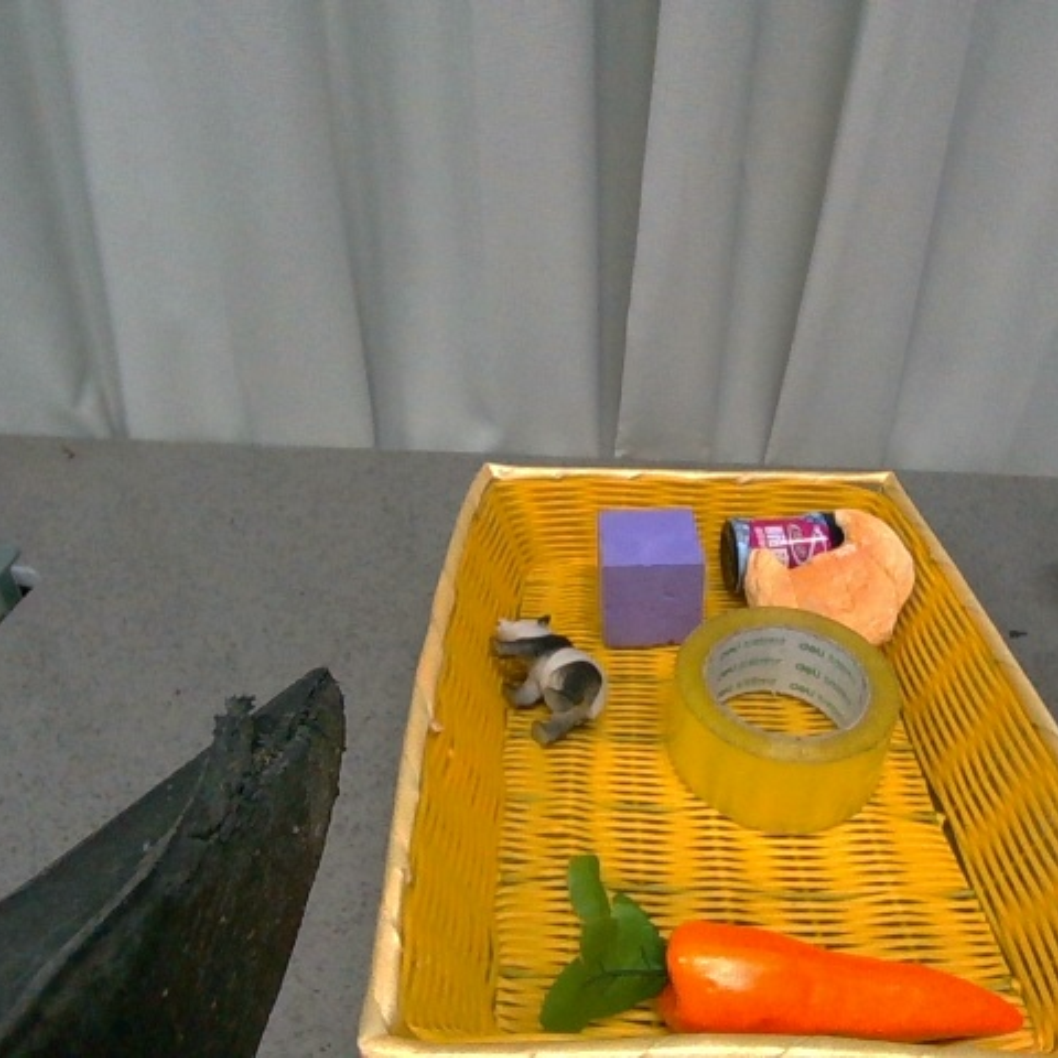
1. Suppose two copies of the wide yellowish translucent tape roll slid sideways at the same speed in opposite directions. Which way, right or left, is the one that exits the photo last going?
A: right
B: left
B: left
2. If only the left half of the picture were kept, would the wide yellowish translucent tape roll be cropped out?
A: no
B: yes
B: yes
